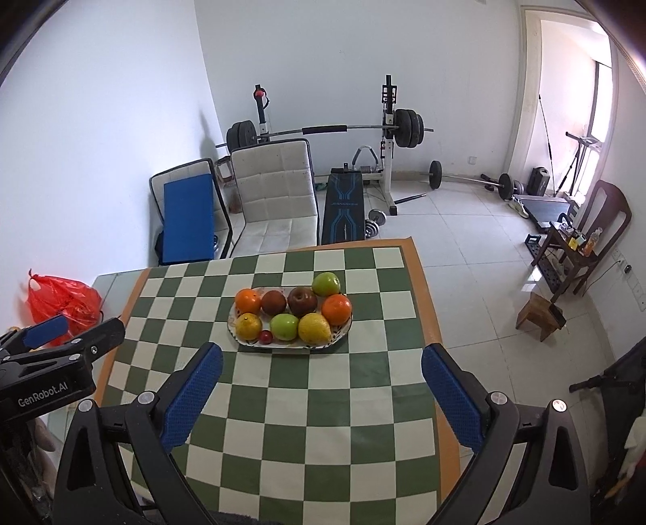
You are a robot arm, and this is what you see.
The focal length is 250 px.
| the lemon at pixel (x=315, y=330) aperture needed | 6.2cm |
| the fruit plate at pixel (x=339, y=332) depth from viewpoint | 49.8cm |
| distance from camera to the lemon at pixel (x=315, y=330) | 46.2cm |
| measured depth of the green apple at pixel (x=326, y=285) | 52.1cm |
